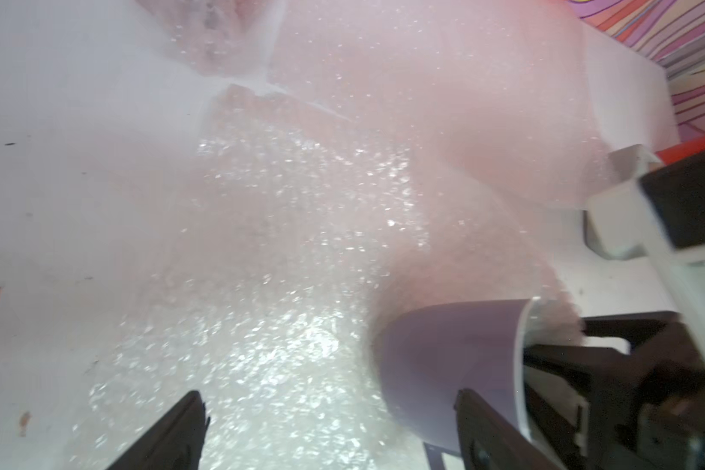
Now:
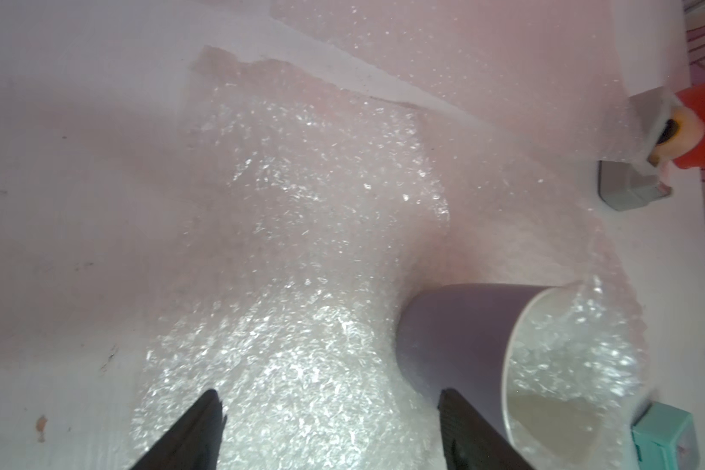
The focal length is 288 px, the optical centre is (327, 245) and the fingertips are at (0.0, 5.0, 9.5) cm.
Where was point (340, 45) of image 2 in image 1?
[325, 104]
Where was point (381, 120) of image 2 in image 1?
[375, 151]
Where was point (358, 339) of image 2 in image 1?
[335, 351]
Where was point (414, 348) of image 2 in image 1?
[387, 365]
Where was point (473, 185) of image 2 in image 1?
[455, 221]
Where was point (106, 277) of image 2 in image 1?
[101, 285]
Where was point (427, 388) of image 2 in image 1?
[397, 400]
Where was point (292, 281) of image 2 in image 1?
[272, 291]
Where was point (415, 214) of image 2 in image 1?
[397, 240]
